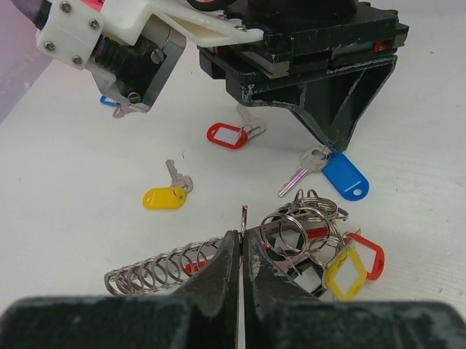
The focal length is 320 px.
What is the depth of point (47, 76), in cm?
53.3
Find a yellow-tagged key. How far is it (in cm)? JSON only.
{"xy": [170, 198], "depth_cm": 29.4}
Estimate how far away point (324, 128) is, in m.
0.214
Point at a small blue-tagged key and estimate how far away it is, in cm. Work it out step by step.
Location: (341, 172)
Edge pixels: (335, 187), (356, 167)
Apparent span = √((356 − 335)² + (187 − 167)²) = 29 px
True span ≈ 2.2 cm
Distance = focal length × true span / apparent span = 320 × 2.2 / 29 = 24.3 cm
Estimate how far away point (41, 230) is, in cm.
34.6
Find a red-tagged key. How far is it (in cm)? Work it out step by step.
Location: (371, 252)
Edge pixels: (361, 235), (380, 274)
Apparent span = √((380 − 361)² + (274 − 235)²) = 43 px
True span ≈ 2.7 cm
Distance = focal length × true span / apparent span = 320 × 2.7 / 43 = 20.1 cm
